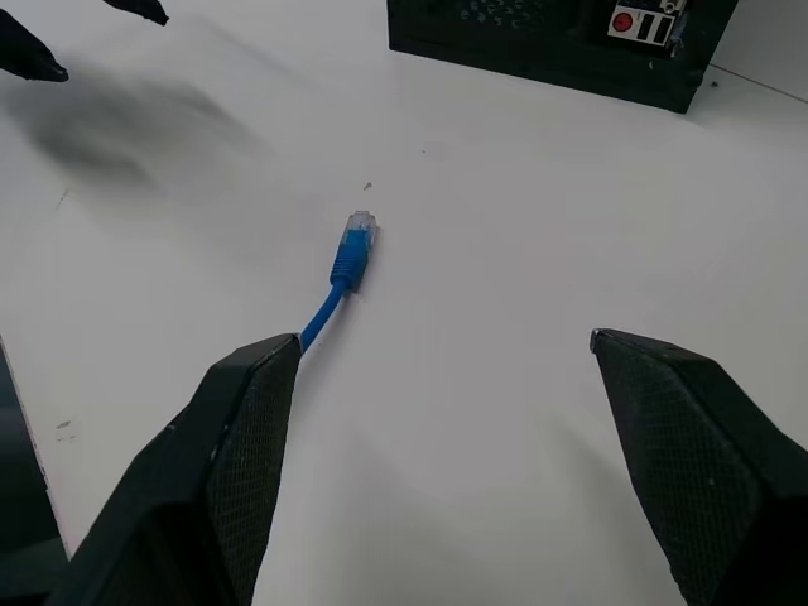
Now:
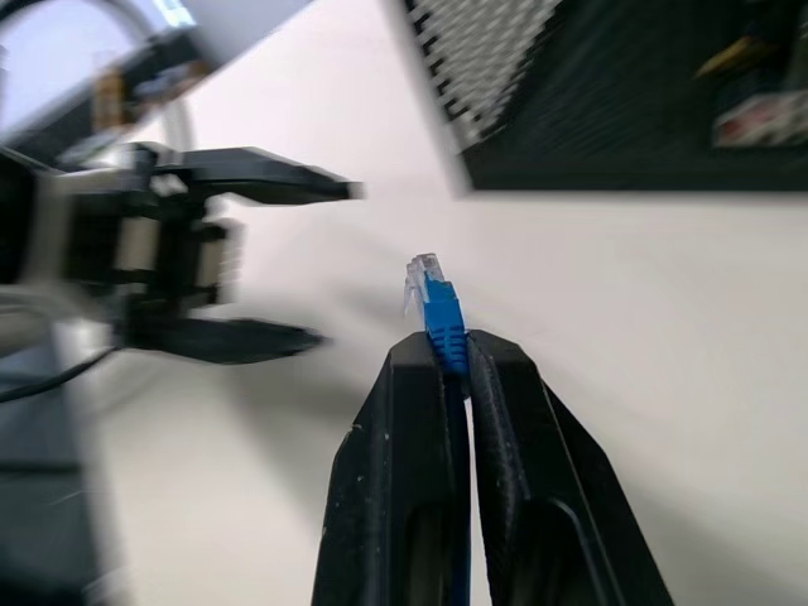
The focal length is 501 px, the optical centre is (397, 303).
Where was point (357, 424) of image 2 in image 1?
on the gripper
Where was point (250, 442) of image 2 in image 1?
[89, 200]
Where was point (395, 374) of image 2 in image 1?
on the gripper
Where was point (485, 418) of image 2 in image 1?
on the gripper
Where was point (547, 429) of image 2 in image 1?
on the gripper
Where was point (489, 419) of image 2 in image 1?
on the gripper
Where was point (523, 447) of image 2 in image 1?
on the gripper
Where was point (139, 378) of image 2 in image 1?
out of view
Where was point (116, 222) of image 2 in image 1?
out of view
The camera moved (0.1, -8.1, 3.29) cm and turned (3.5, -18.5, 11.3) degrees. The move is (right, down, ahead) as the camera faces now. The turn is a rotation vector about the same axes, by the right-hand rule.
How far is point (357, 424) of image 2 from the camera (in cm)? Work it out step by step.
Match in image 1: it moves with the camera, so can't triangulate
Estimated depth ≈ 7.1 cm
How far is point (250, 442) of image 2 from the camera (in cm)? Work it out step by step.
Match in image 1: (89, 200)
Lens distortion: small
Corrected for the turn = (89, 200) rotated by (-3.5, 18.5, -11.3) degrees = (272, 282)
Parallax in y = 282 − 442 = -160 px
Pixels from centre = 282 − 303 = -21 px
Depth = (focal length × move down − pixels from centre × move ahead) ÷ parallax = (501 × (-8.1) − (-21) × 3.29) ÷ (-160) = (-4058.1 − (-69.09)) ÷ (-160) = -3989.01 ÷ (-160) = 24.9 cm
